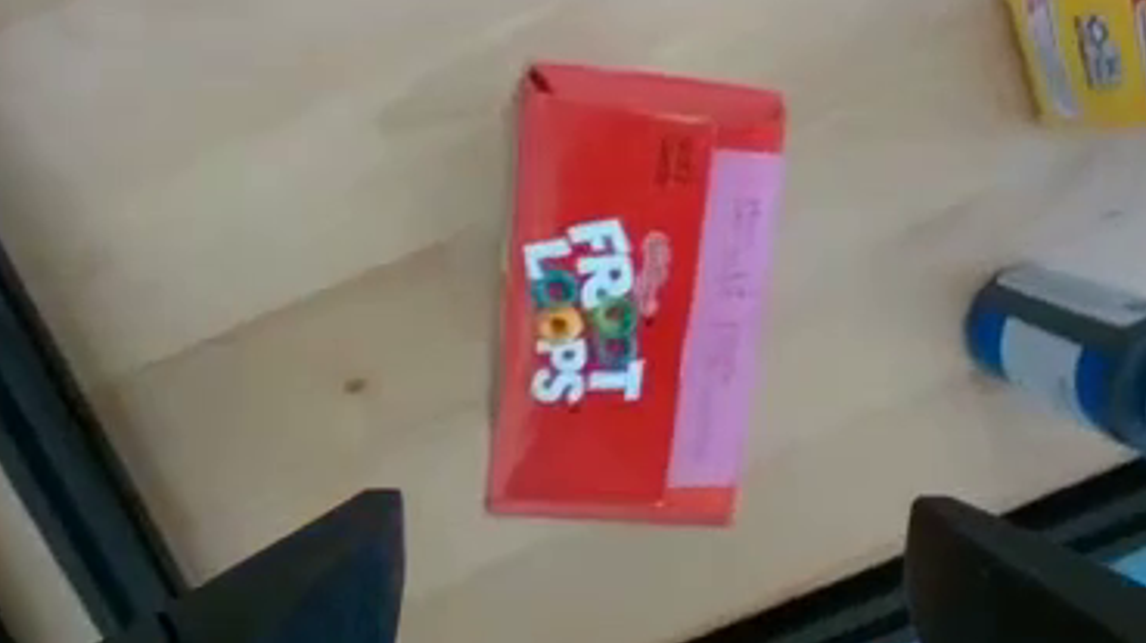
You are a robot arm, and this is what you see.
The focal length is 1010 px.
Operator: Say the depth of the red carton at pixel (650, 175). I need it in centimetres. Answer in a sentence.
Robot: From the viewpoint of this photo, the red carton at pixel (650, 175) is 15.2 cm away.
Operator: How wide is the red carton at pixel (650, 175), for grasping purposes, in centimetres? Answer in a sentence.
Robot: The breadth of the red carton at pixel (650, 175) is about 4.0 cm.
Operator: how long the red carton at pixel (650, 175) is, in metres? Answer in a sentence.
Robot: Taking its longest dimension, the red carton at pixel (650, 175) measures about 0.070 m.
